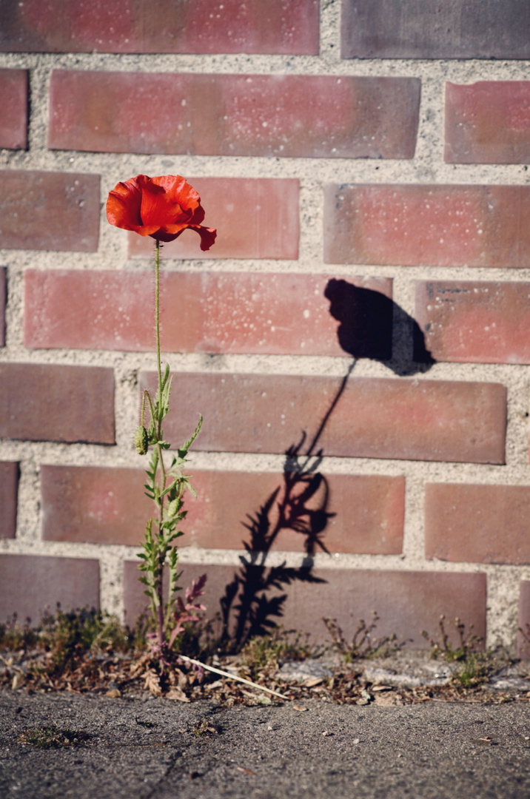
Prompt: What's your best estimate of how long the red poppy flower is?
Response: about 6.2 cm

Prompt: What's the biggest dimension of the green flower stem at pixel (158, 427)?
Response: about 26.3 cm

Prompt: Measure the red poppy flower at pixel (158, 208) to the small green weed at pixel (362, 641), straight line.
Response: about 31.2 cm

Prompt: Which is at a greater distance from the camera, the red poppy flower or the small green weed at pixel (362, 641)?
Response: the small green weed

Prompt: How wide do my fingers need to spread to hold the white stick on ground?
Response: about 0.3 cm

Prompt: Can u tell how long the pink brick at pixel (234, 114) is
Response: about 24.7 cm

